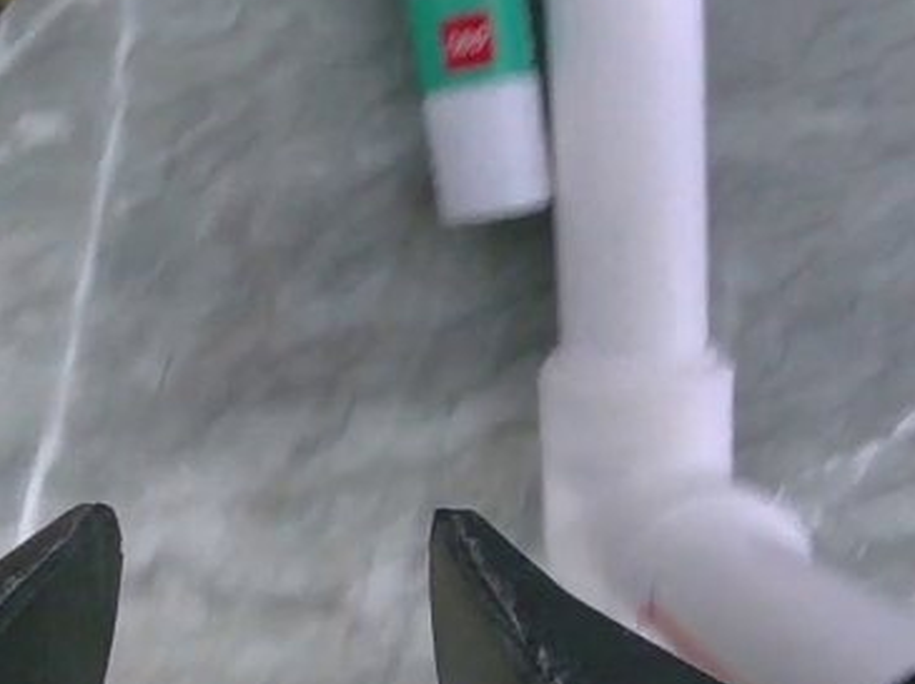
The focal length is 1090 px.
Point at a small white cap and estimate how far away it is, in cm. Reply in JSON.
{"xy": [485, 119], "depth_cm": 18.2}
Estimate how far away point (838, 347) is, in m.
0.22
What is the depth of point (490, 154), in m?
0.18
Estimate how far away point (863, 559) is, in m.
0.23
